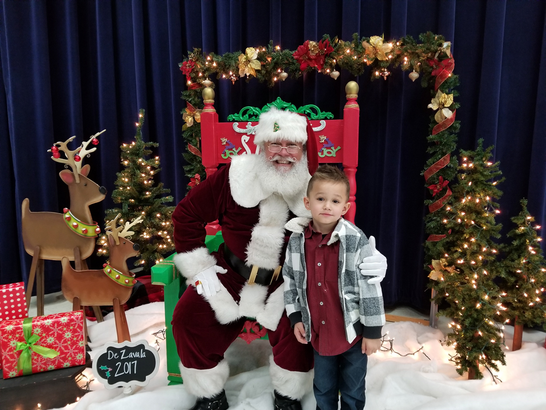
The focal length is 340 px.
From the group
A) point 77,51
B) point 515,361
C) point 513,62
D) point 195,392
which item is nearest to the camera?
point 195,392

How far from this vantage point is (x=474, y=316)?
1.79 m

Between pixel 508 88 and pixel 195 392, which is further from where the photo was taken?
pixel 508 88

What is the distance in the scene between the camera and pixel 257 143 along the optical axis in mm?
1738

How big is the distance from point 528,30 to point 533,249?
141 cm

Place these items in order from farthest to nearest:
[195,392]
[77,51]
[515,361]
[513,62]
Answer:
[77,51] → [513,62] → [515,361] → [195,392]

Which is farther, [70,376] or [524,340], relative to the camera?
[524,340]

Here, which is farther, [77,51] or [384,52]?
[77,51]

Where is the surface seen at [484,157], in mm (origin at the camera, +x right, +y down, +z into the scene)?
(1228, -278, 1979)

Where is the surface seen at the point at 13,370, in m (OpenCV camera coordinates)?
(-1.19, 0.76, 1.55)

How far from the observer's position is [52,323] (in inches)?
64.2

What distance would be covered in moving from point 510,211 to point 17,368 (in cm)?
299

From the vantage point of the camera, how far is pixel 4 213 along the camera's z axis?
2.77 meters

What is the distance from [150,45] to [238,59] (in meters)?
1.15

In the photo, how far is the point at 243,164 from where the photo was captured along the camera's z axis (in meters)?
1.78

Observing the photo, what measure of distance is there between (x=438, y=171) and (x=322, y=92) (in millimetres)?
1004

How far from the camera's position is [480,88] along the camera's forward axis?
7.39ft

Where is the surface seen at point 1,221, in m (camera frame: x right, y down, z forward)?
(-2.21, 0.13, 2.77)

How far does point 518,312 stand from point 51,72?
3815 mm

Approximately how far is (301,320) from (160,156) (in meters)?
2.22

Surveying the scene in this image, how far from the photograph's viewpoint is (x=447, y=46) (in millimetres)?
1974

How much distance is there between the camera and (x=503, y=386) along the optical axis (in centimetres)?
169

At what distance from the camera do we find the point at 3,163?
2.74 m
